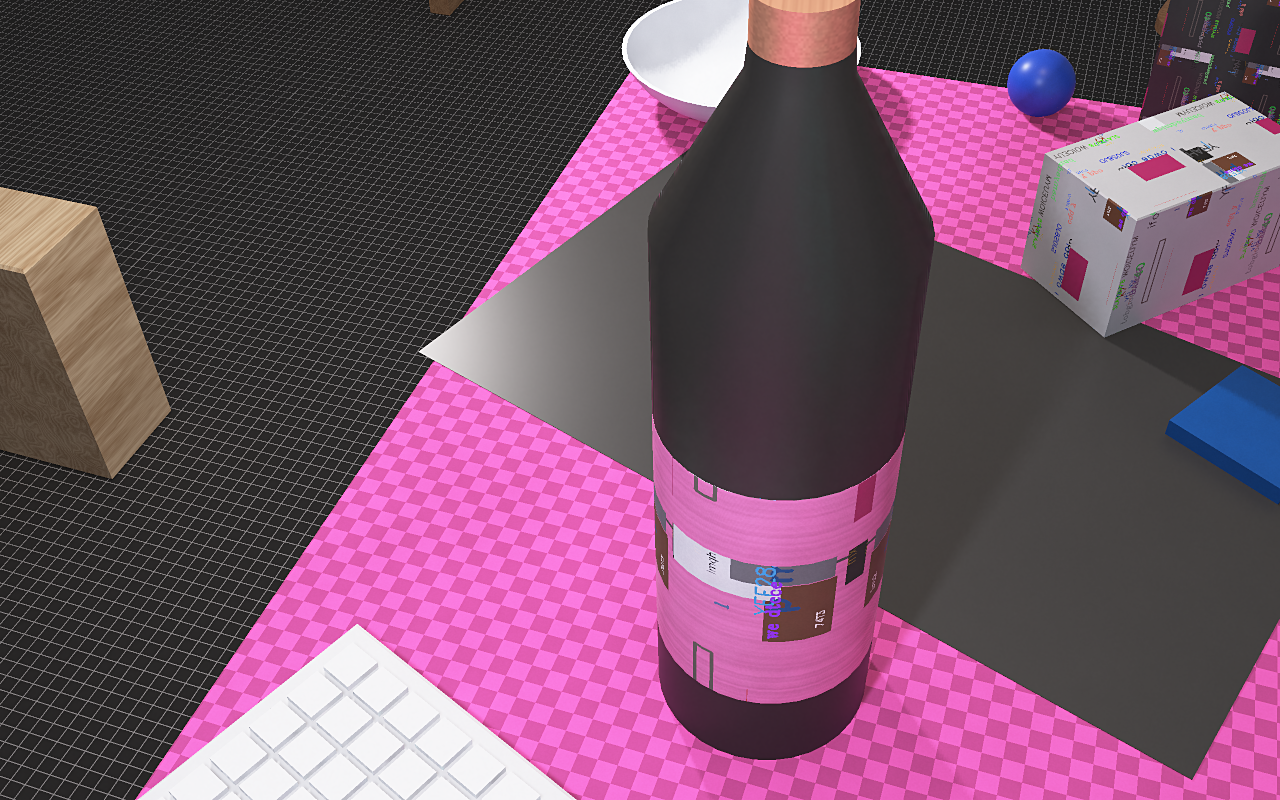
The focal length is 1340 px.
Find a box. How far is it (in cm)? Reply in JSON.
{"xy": [1157, 213], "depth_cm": 67.4}
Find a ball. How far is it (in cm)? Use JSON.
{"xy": [1041, 83], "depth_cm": 85.5}
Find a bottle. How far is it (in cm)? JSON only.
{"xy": [781, 387], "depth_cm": 40.1}
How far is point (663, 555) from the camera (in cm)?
49.7
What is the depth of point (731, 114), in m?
0.379
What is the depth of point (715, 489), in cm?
44.2
